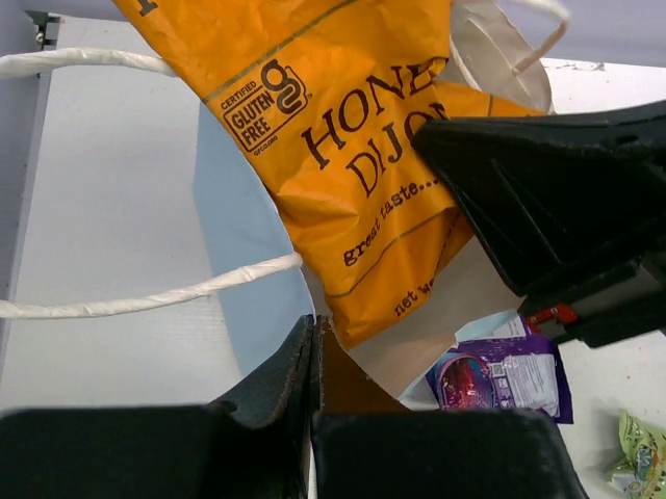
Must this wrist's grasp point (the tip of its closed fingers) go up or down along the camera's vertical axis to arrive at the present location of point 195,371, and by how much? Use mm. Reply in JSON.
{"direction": "down", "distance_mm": 88}

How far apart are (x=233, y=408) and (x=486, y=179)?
0.130m

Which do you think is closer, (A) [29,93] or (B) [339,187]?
(B) [339,187]

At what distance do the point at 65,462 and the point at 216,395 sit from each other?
0.379m

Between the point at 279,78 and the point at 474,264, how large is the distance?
0.390 feet

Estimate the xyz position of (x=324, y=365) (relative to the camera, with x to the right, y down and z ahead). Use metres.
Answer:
(-0.004, 0.027, 0.096)

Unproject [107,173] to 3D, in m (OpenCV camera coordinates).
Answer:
(-0.238, -0.082, 0.412)

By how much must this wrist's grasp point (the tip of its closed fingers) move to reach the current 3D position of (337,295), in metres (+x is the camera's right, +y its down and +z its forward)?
(0.007, -0.007, 0.017)

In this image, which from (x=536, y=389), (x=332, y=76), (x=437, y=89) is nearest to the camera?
(x=332, y=76)

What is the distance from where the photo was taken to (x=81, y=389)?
36.6 cm

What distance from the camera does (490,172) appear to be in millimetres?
156

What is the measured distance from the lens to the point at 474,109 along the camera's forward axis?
181mm

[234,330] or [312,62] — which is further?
[234,330]

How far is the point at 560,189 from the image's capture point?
0.138 metres

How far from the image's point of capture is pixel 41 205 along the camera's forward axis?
397 millimetres

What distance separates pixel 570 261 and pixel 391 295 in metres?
0.069

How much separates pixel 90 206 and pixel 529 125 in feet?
1.343

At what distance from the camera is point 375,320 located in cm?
17.1

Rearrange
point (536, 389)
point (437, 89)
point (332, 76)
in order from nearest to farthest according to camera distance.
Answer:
point (332, 76), point (437, 89), point (536, 389)

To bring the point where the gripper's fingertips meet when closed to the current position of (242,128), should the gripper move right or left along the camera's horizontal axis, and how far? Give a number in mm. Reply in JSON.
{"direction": "left", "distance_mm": 26}

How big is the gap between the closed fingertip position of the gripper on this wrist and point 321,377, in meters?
0.060

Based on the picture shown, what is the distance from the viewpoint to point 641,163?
0.116 meters

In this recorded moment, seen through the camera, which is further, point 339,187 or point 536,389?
point 536,389

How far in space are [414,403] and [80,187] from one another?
1.293 feet

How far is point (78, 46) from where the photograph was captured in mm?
438

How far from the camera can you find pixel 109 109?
1.400 feet

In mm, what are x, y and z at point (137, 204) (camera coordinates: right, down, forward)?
(-205, -49, 408)
